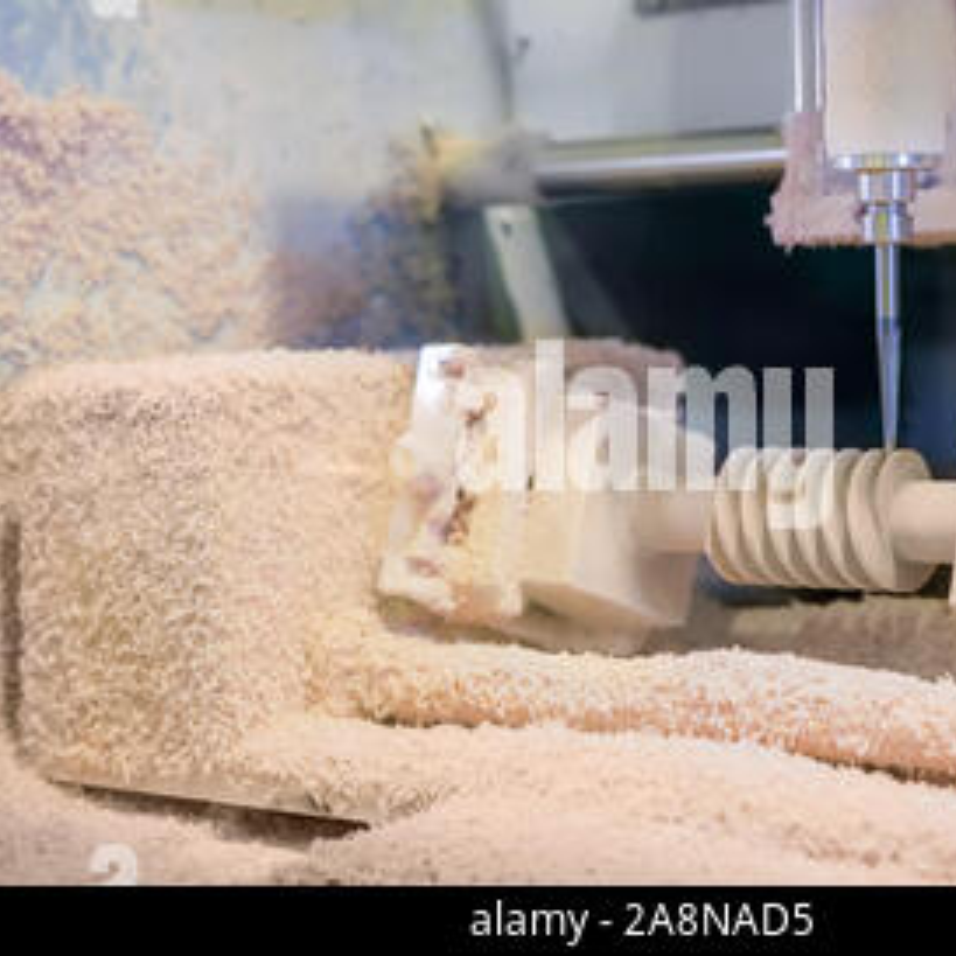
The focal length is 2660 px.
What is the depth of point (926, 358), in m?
0.73
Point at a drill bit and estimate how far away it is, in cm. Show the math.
Position in the image: (887, 239)
Edge pixels: (887, 155), (891, 446)
Apparent size = sqrt((891 - 887)^2 + (446 - 155)^2) = 291 px
True size: about 6.6 cm
Distance = focal length * true size / apparent size = 2660 * 6.6 / 291 = 60.3 cm
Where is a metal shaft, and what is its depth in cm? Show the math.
Position in the image: (660, 162)
Edge pixels: (537, 173), (786, 155)
Apparent size = sqrt((786 - 537)^2 + (173 - 155)^2) = 250 px
True size: about 6.9 cm
Distance = focal length * true size / apparent size = 2660 * 6.9 / 250 = 73.4 cm
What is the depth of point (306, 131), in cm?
73.1
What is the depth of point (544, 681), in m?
0.58
